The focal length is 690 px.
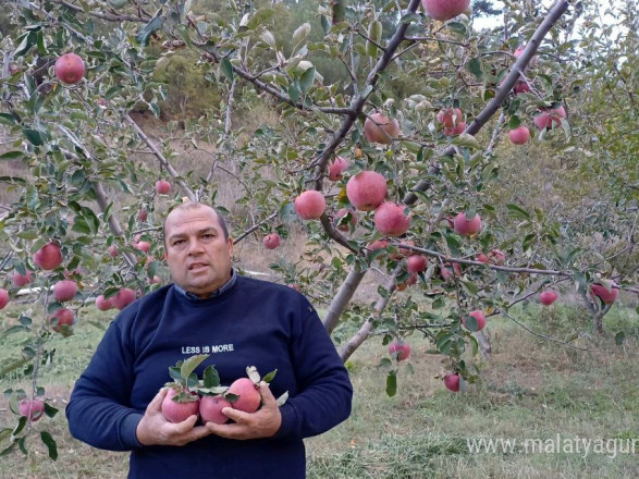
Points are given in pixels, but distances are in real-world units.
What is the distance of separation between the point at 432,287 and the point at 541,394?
3700 mm

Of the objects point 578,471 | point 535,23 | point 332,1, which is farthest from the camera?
point 578,471

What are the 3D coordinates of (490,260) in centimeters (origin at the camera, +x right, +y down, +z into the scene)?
(56, 7, 230)

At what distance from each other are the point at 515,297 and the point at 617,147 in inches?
102

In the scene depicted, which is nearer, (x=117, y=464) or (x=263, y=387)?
(x=263, y=387)

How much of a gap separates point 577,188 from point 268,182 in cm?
538

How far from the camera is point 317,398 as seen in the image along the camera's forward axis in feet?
4.83

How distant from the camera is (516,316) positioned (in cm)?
800

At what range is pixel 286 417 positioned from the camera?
138 centimetres

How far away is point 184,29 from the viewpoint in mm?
1221

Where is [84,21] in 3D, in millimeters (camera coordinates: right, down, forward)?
(-534, -496, 1547)

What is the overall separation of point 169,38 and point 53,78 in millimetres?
610

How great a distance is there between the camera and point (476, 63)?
1.52 meters

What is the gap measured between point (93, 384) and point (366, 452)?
9.14 feet

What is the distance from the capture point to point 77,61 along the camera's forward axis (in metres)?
1.60

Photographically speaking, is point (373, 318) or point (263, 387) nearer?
point (263, 387)

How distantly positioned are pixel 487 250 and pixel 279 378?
30.0 inches

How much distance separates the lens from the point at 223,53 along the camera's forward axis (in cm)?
140

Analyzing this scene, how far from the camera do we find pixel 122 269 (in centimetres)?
221

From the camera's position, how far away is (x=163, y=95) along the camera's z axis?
2340mm

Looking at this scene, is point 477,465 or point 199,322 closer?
point 199,322

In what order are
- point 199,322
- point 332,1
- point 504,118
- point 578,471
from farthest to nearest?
point 578,471, point 504,118, point 199,322, point 332,1

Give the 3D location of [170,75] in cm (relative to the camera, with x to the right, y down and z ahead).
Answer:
(-257, -282, 1181)
